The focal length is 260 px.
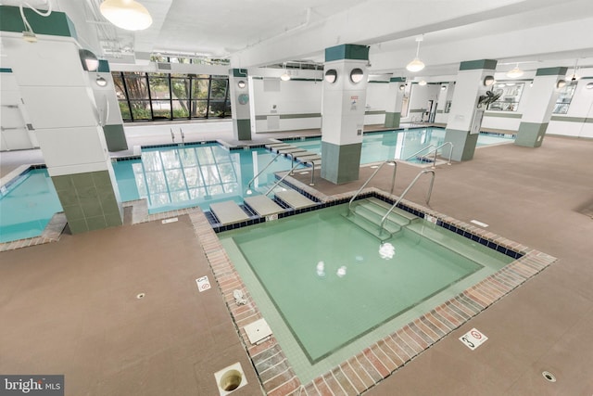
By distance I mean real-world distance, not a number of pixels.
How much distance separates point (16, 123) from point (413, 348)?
14.2m

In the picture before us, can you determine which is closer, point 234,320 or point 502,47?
point 234,320

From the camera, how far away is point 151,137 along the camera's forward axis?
12789 mm

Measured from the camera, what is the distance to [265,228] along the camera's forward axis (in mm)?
4691

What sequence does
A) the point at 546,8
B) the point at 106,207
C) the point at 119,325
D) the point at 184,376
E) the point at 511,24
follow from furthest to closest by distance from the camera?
the point at 511,24, the point at 546,8, the point at 106,207, the point at 119,325, the point at 184,376

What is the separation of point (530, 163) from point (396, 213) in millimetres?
6609

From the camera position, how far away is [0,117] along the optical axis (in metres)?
9.30

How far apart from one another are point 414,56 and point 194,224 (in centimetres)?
874

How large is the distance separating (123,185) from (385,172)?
7.04m

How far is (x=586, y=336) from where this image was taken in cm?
233

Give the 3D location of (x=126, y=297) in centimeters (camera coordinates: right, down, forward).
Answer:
(-174, 102, 267)

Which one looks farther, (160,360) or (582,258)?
(582,258)

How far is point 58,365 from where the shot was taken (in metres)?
1.99

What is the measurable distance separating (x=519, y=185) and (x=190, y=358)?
7.64 metres

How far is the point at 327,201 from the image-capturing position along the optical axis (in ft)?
17.3

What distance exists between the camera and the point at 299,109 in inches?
579

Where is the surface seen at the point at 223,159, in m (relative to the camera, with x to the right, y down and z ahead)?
(-2.65, -1.42, 9.51)

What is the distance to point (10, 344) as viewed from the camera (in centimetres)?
215

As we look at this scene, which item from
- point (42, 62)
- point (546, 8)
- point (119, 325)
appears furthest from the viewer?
point (546, 8)

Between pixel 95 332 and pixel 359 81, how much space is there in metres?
5.83

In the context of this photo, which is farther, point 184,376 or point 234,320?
point 234,320

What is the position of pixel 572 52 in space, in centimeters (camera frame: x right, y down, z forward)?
(680, -359, 643)

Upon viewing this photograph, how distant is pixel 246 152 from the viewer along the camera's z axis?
10477 mm
